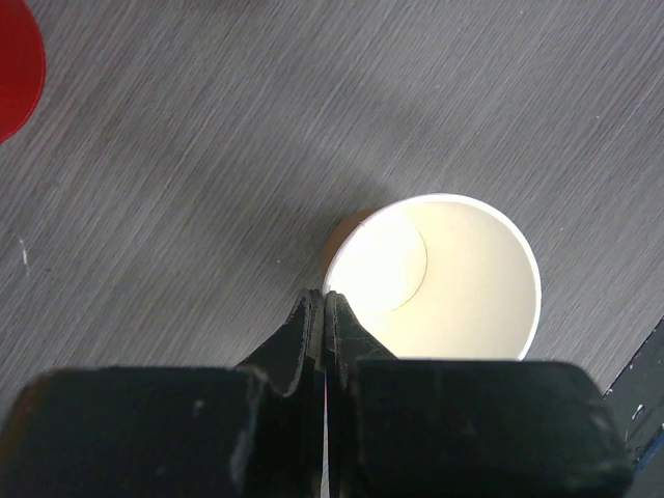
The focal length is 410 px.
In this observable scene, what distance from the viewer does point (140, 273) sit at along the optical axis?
0.24 metres

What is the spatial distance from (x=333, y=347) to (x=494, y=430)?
0.06 m

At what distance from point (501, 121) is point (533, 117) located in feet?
0.07

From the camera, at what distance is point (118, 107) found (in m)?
0.23

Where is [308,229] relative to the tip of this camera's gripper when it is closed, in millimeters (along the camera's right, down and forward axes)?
(-12, -31, 104)

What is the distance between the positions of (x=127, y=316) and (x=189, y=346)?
0.04 meters

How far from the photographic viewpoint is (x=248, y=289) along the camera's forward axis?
253mm

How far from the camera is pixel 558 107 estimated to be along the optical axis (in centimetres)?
26.2

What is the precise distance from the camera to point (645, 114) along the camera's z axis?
27.0 cm

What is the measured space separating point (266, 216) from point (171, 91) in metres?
0.09

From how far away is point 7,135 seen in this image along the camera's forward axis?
0.22 m

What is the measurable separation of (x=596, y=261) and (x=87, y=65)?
34.3 cm

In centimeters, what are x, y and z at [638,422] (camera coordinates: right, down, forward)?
(22.8, 12.8, 30.1)

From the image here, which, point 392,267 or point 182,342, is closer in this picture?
point 392,267

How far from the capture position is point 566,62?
259mm

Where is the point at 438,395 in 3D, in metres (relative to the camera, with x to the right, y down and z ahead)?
(0.009, 0.012, 0.033)

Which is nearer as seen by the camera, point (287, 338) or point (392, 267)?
point (287, 338)

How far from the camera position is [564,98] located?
262 millimetres

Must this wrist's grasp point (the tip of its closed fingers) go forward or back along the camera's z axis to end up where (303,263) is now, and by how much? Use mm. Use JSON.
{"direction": "forward", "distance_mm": 106}

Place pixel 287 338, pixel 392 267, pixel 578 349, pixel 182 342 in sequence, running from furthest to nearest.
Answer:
pixel 578 349 > pixel 182 342 > pixel 392 267 > pixel 287 338

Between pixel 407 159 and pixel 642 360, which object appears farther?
pixel 642 360

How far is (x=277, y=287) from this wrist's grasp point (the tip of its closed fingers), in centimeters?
11.1

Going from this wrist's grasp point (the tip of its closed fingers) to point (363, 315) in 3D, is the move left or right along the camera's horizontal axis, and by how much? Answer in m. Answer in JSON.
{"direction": "right", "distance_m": 0.021}

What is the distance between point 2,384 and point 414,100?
0.30m

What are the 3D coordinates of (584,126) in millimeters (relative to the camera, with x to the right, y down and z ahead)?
(166, -83, 266)

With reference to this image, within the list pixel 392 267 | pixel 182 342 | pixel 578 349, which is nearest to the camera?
pixel 392 267

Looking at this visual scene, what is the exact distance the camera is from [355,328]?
4.13 inches
